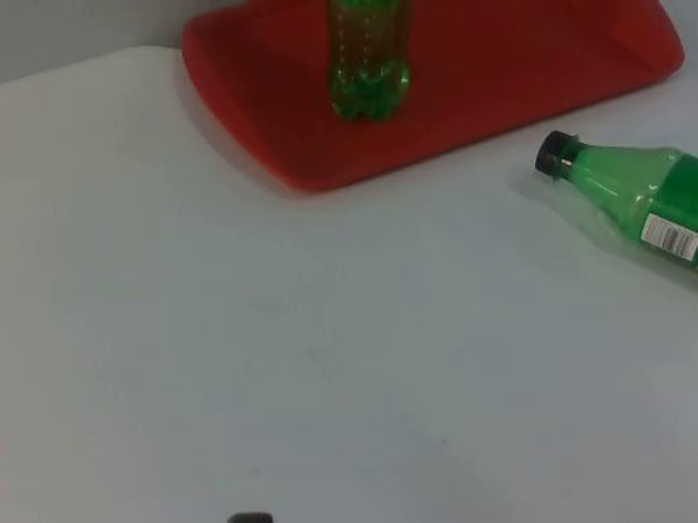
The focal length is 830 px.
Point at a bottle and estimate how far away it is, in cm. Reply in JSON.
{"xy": [663, 196], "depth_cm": 51.0}
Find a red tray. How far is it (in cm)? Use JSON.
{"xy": [497, 64], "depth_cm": 69.0}
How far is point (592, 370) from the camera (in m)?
0.492
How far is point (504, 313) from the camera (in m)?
0.523
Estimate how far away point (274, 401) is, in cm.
48.8
